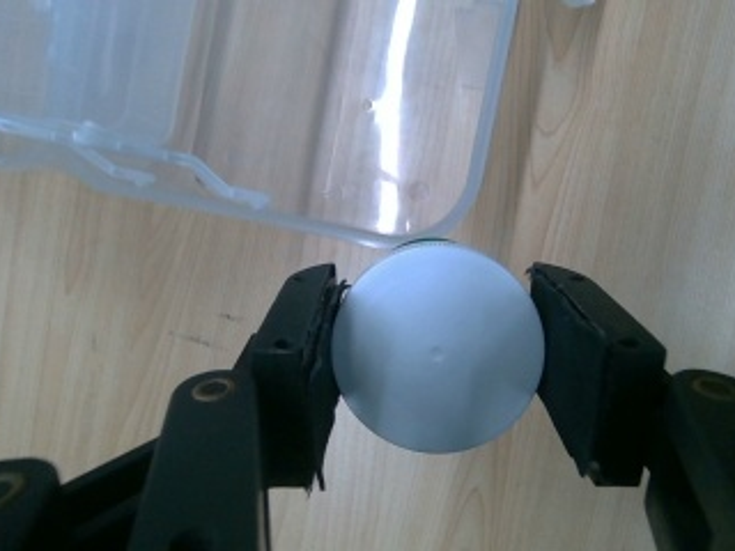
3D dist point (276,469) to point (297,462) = 0.4 centimetres
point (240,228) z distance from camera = 31.4 centimetres
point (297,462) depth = 7.7 centimetres
